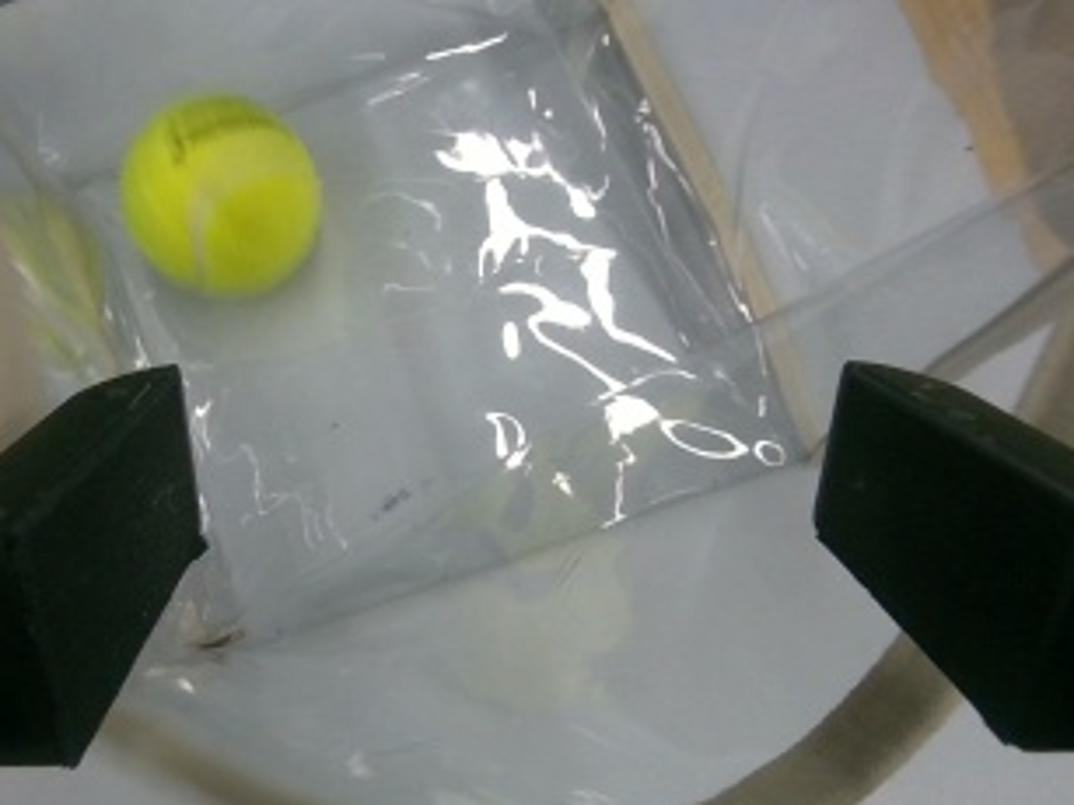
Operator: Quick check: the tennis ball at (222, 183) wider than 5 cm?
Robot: yes
